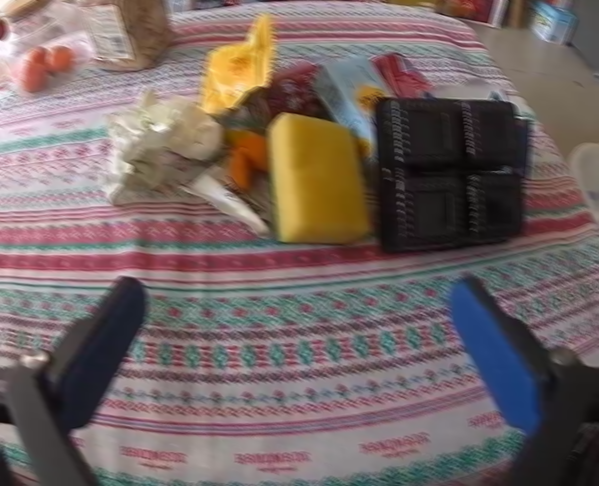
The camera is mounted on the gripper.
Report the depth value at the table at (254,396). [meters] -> 0.21 meters, roughly.
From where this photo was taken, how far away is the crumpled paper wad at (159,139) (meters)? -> The crumpled paper wad at (159,139) sits about 0.24 meters away.
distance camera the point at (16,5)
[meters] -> Maybe 0.27 meters.
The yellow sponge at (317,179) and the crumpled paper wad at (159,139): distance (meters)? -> Around 0.12 meters.
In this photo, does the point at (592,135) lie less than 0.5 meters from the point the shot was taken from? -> No.
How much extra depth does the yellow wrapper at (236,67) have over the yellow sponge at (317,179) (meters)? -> The gap is 0.04 meters.
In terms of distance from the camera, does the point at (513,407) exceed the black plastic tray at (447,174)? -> No.
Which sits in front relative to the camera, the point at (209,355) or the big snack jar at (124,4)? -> Going with the point at (209,355).
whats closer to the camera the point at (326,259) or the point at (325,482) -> The point at (325,482) is nearer the lens.
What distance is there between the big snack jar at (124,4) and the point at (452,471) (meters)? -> The distance is about 0.50 meters.
